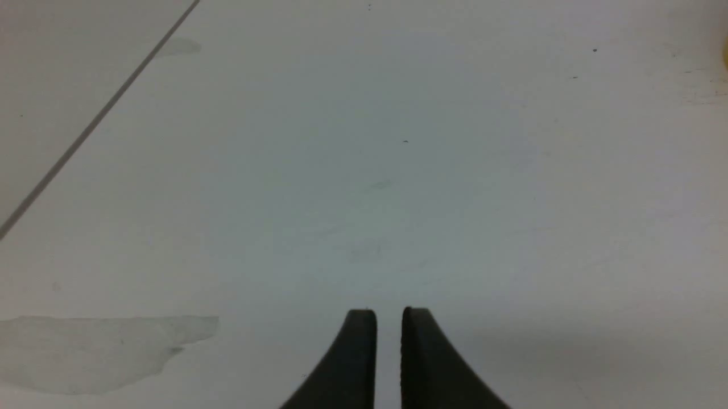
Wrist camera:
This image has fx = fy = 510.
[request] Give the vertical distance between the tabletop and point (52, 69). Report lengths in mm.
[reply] ~0 mm
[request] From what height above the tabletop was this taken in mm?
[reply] ~215 mm
